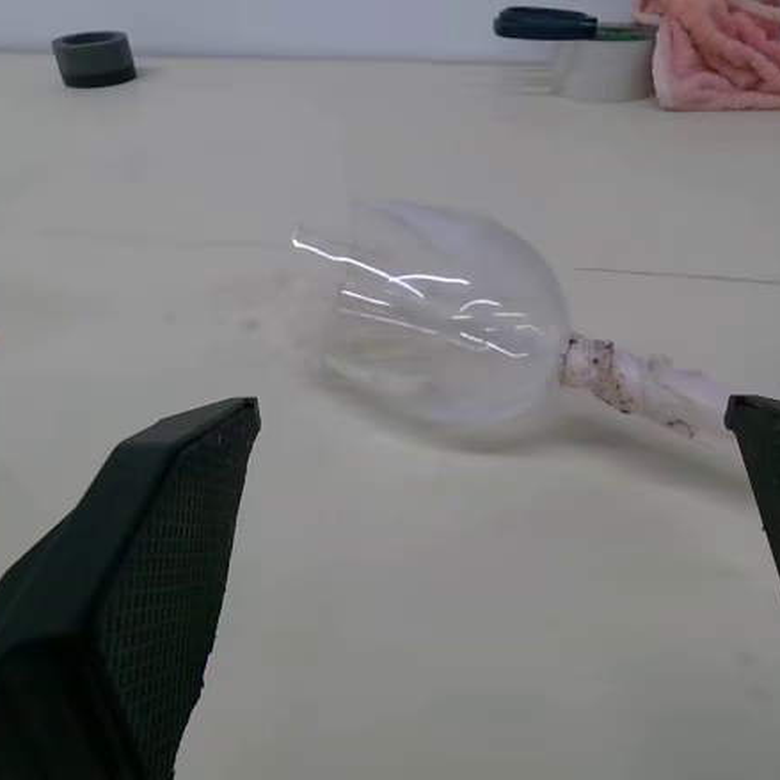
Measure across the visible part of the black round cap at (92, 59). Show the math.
Physical size ~ 6.2 cm
Endpoints: (59, 66), (131, 52)
Size in the image = sqrt((131 - 59)**2 + (66 - 52)**2) = 73 px
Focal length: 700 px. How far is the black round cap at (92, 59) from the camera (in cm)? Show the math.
Distance = focal length * physical size / size in the image = 700 * 6.2 / 73 = 59.5 cm
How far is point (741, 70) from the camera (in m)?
0.509
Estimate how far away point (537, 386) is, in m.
0.220
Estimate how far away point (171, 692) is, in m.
0.069
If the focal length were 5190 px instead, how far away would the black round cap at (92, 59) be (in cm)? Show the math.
Distance = focal length * physical size / size in the image = 5190 * 6.2 / 73 = 440.8 cm
